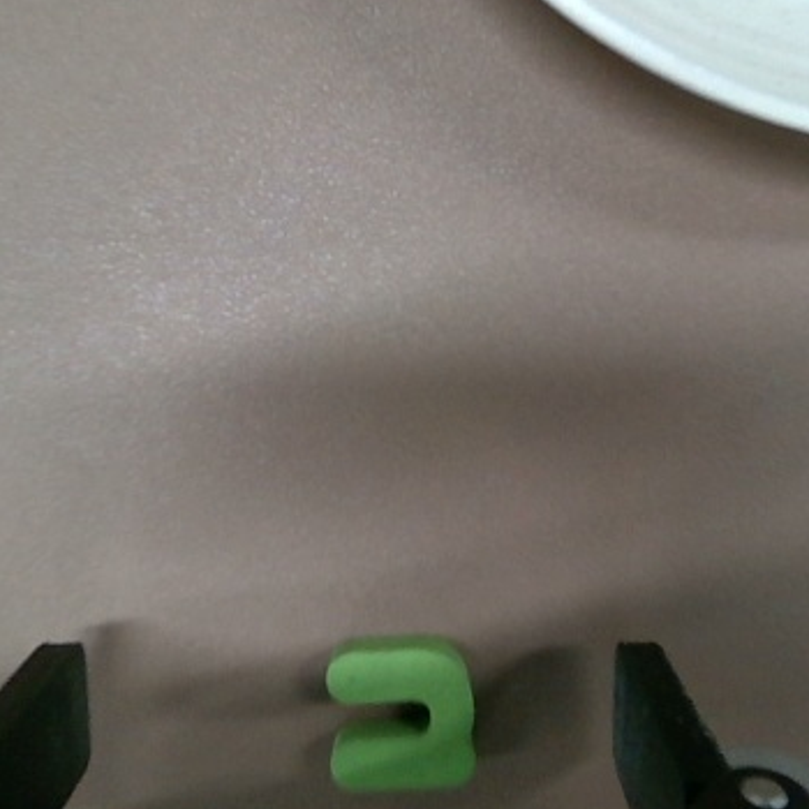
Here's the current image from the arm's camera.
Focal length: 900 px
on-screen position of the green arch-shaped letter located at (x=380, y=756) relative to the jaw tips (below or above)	below
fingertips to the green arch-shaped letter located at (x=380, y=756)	20 mm
